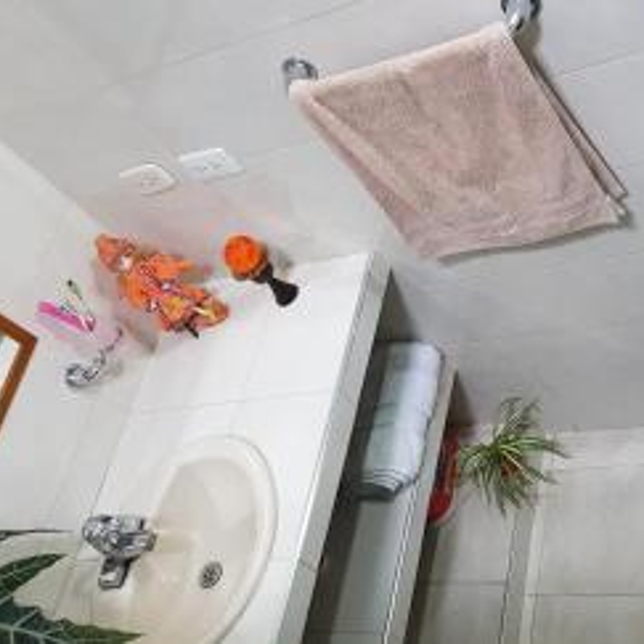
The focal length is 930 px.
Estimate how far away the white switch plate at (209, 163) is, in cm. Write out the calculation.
Endpoints: (182, 168), (237, 159)
True span ≈ 12.5 cm
Span in the image = √((237 − 182)² + (168 − 159)²) = 56 px
Depth = focal length × true span ÷ span in the image = 930 × 12.5 ÷ 56 = 207.6 cm
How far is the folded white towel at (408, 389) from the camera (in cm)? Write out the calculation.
Endpoints: (380, 392), (437, 392)
True span ≈ 15.2 cm
Span in the image = 437 − 380 = 57 px
Depth = focal length × true span ÷ span in the image = 930 × 15.2 ÷ 57 = 248.0 cm
